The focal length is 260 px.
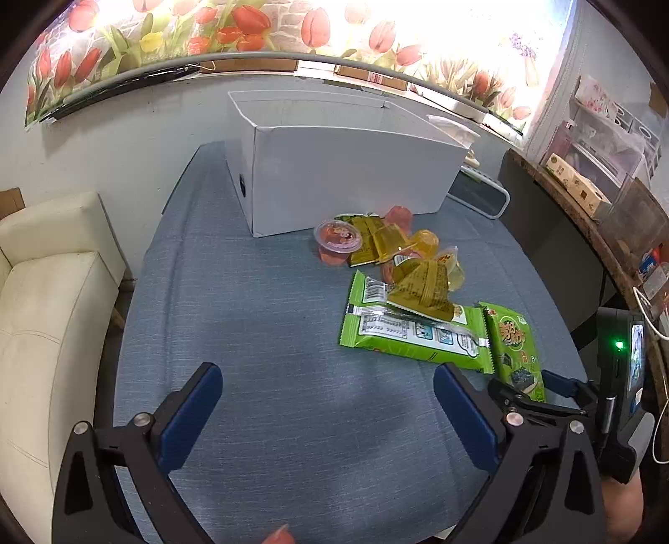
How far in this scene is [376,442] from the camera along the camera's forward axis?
16.0cm

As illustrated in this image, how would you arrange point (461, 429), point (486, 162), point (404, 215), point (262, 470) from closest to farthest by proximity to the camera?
point (461, 429) < point (262, 470) < point (404, 215) < point (486, 162)

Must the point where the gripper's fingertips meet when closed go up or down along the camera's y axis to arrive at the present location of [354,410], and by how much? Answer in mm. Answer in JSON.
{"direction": "down", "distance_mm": 54}

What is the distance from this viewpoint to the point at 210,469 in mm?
126

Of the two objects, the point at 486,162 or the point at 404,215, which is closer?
the point at 404,215

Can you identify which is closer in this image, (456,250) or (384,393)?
(384,393)

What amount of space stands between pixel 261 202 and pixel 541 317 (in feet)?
1.295

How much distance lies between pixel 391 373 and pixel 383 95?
587mm

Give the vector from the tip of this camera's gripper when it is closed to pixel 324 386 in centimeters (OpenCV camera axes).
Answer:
(-0.4, 3.7, 5.0)

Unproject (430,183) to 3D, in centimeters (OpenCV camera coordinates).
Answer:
(13.5, -14.2, 30.6)

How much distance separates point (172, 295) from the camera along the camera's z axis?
0.198 meters

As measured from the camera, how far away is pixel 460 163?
0.967 feet

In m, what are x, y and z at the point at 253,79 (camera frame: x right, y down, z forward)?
(-0.162, -0.443, 0.390)

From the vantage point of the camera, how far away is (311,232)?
0.923 feet

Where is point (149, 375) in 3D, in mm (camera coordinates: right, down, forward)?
(-138, 66, 153)

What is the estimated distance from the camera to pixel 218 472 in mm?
127

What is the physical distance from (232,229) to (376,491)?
0.278 meters

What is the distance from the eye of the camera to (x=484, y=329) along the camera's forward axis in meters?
0.233

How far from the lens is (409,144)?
0.238 m

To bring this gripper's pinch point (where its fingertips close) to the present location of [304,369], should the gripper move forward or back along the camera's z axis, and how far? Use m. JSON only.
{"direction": "forward", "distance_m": 0.056}

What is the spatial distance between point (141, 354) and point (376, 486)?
204 mm

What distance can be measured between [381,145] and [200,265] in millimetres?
215

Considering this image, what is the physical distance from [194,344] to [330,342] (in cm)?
11.0

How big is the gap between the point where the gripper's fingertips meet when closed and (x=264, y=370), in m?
0.073

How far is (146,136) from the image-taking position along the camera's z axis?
41.1 cm

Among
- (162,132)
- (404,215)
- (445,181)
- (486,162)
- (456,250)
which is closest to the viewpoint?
(456,250)
